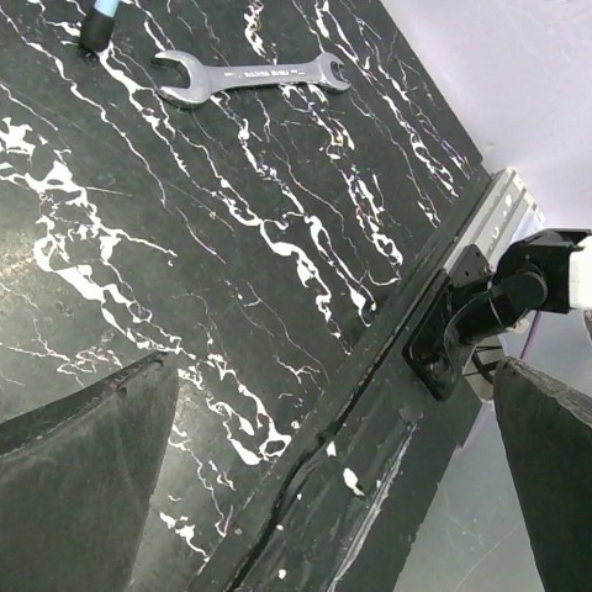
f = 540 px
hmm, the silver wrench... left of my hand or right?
left
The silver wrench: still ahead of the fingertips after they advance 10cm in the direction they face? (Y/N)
Y
